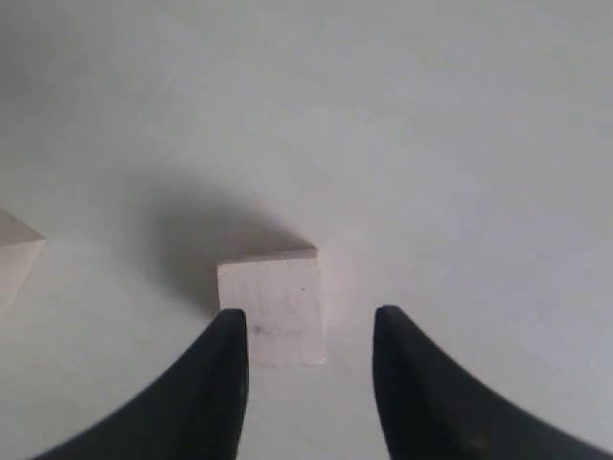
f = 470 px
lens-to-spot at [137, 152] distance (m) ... 0.218
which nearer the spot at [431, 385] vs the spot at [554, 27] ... spot at [431, 385]
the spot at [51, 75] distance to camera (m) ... 0.217
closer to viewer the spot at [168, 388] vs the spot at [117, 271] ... spot at [168, 388]
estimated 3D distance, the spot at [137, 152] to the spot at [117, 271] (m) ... 0.056
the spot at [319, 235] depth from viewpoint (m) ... 0.217
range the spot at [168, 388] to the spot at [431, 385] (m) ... 0.045
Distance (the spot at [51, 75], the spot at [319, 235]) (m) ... 0.142
